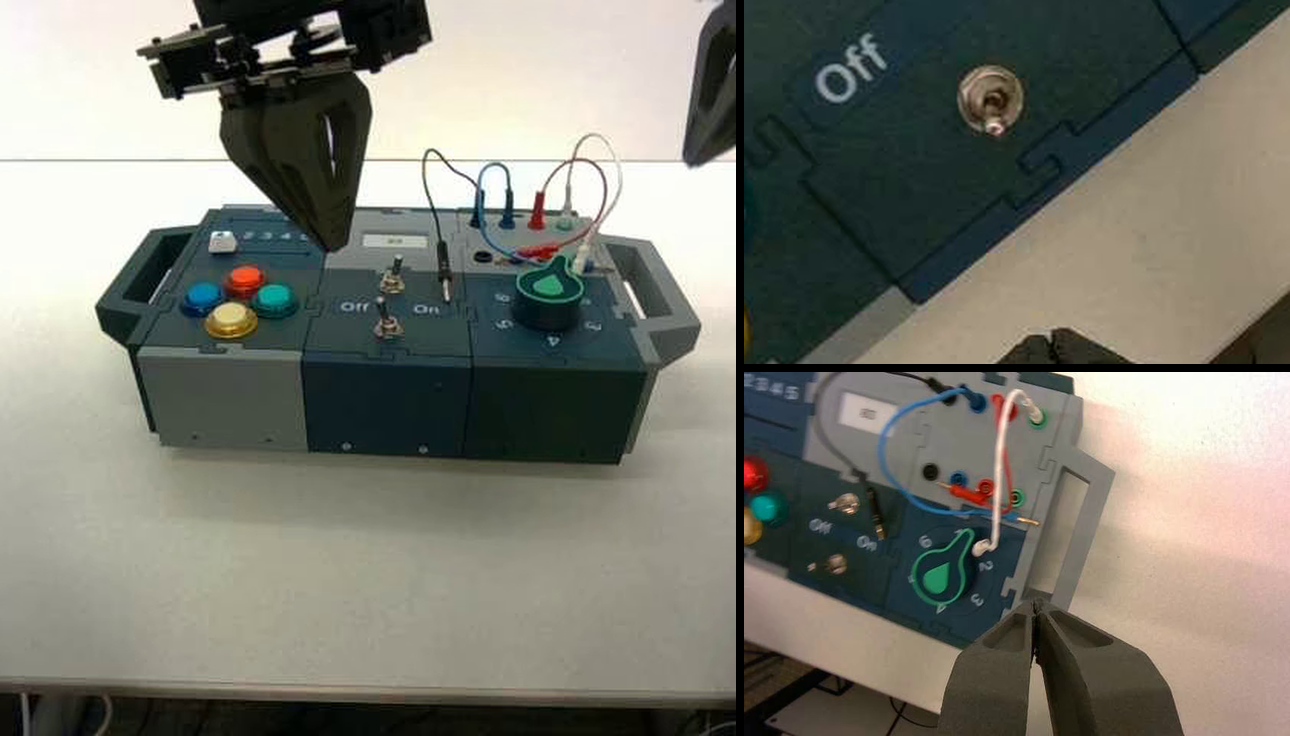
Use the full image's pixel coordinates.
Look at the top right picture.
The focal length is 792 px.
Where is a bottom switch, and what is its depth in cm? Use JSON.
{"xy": [990, 101], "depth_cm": 20.1}
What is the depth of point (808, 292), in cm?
20.6
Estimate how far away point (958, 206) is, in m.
0.21
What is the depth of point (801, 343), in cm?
20.9
